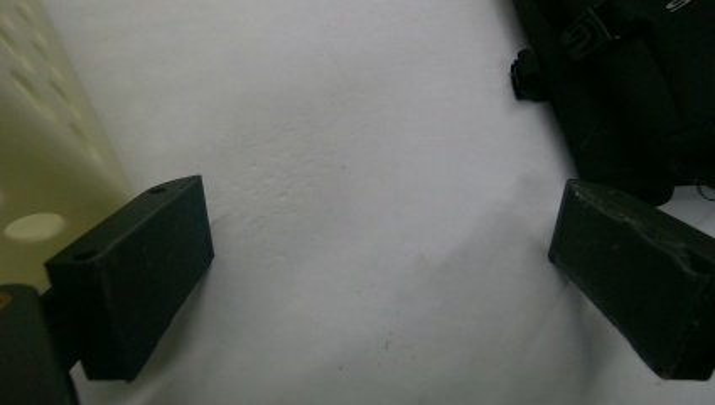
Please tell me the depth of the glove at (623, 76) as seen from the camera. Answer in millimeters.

93 mm

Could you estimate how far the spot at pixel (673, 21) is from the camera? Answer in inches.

3.4 in

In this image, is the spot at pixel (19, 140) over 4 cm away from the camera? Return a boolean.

true

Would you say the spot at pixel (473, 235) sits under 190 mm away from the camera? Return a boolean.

true

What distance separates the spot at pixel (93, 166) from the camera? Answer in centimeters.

8.3 cm

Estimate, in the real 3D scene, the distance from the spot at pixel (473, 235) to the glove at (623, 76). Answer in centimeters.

5.6 cm

